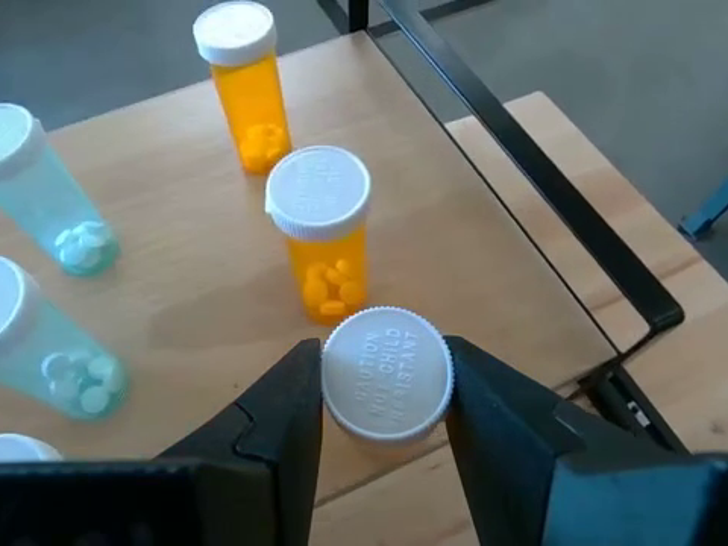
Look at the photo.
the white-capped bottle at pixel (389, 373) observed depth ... 9.8cm
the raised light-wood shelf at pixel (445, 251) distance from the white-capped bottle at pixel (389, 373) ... 9.8cm
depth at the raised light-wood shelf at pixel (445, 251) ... 18.9cm
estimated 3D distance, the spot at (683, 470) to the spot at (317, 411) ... 5.8cm
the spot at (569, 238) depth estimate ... 36.9cm
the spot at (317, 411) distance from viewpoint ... 8.8cm
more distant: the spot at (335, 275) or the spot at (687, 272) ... the spot at (687, 272)
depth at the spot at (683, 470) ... 4.3cm
